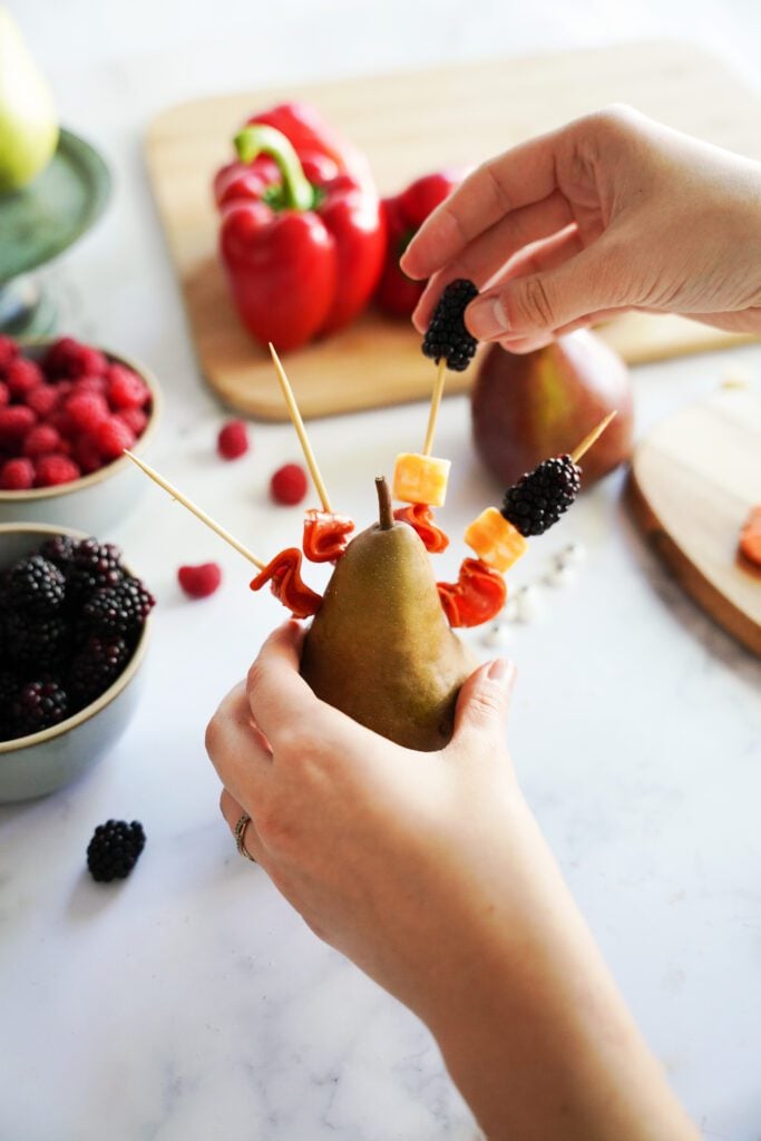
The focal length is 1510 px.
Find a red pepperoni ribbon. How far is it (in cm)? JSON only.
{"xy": [289, 583], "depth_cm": 50.2}
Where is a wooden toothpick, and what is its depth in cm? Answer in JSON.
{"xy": [300, 429], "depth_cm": 47.7}
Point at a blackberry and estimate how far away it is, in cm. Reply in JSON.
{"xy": [452, 328], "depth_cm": 52.4}
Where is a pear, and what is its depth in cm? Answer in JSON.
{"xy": [388, 637], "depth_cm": 47.8}
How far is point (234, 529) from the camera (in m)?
0.65
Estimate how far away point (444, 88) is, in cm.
89.9
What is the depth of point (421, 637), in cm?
48.3
